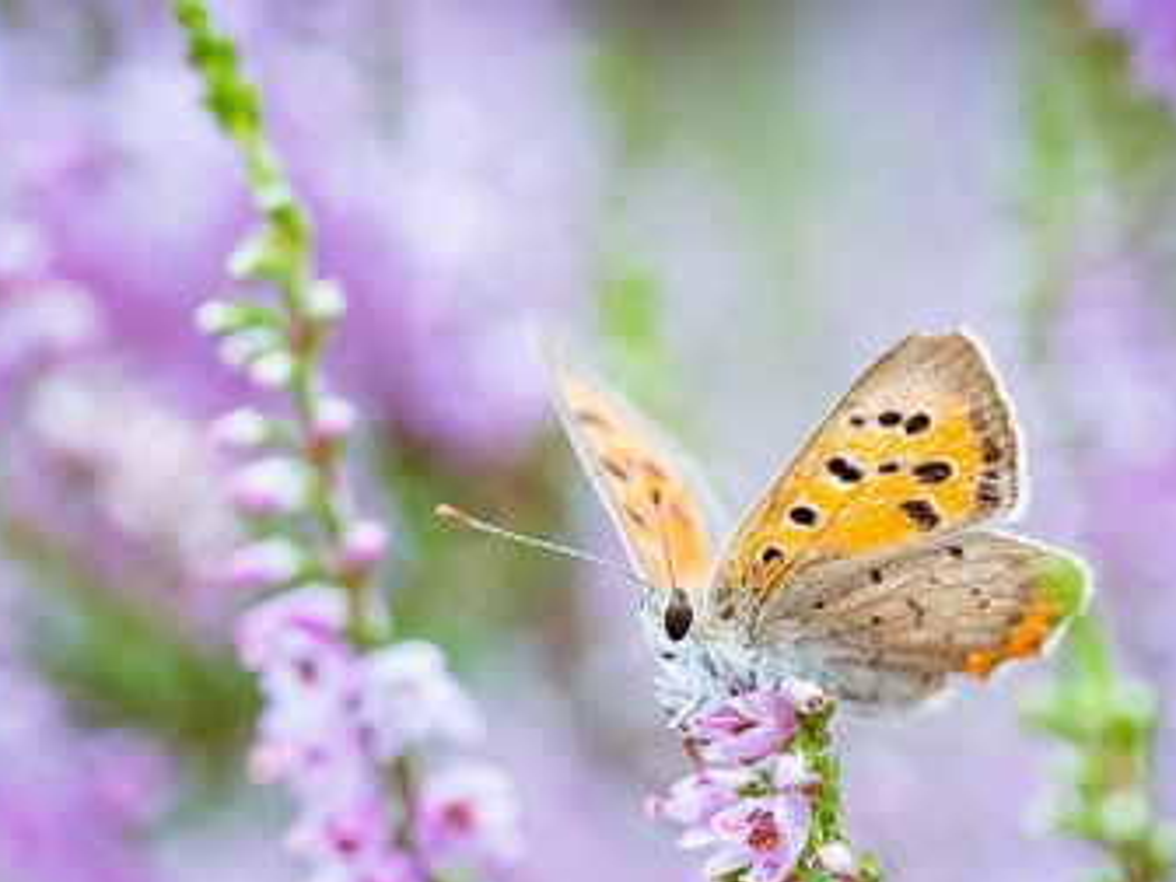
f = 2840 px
The range from the camera to the butterfly near (841,537) is 12.4 cm.
Measured from the camera, the spot at pixel (78,775) is 16.7 cm away.
The range from the camera to the spot at pixel (834,880) is 10.8 cm.
When the spot at pixel (362,642) and the spot at pixel (1170,663) are compared by distance to the camera, the closer is the spot at pixel (362,642).
The direct distance between the butterfly near (841,537) and the spot at pixel (834,880) works out to 2.1 cm.
The Euclidean distance from the spot at pixel (362,642) to the spot at pixel (78,775) measures 4.7 cm.
